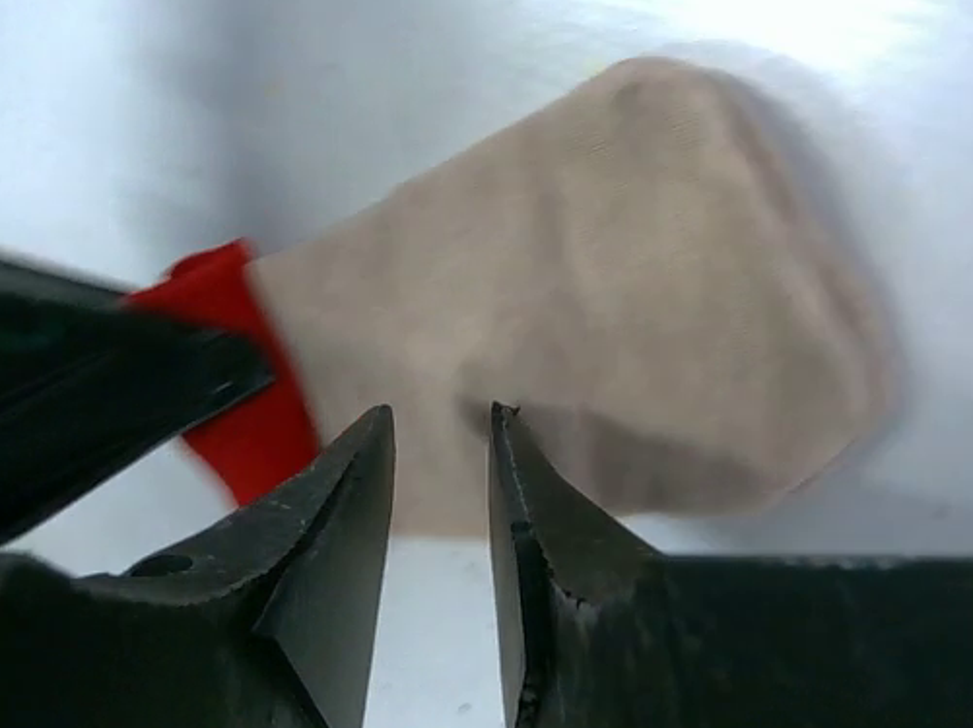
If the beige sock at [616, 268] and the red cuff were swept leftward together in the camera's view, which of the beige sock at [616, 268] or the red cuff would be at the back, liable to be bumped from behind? the beige sock
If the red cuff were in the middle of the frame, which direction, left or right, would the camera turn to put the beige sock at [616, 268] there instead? right
